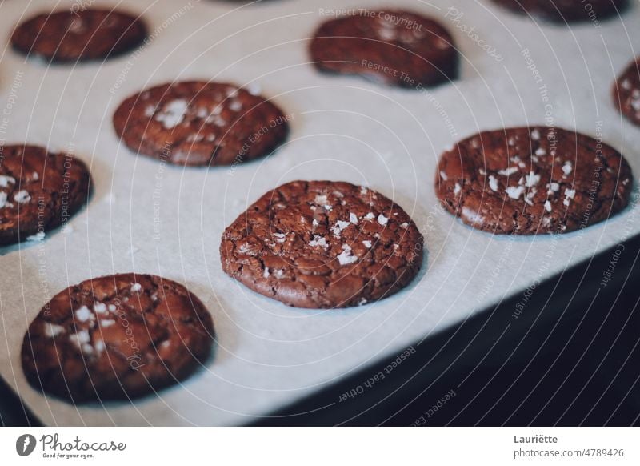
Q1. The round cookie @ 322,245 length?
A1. 75 mm

